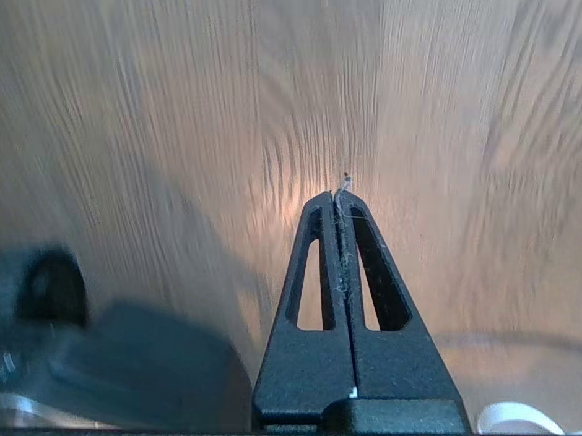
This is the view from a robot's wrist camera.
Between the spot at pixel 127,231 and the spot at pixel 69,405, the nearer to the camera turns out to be the spot at pixel 69,405.
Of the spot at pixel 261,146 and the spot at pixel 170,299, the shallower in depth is the spot at pixel 261,146.
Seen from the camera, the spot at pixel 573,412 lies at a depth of 25.5 inches.
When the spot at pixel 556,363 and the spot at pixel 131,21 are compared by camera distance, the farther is the spot at pixel 556,363.
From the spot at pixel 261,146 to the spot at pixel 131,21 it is 6.8 inches.
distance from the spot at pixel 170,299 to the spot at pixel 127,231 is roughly 4.6 inches
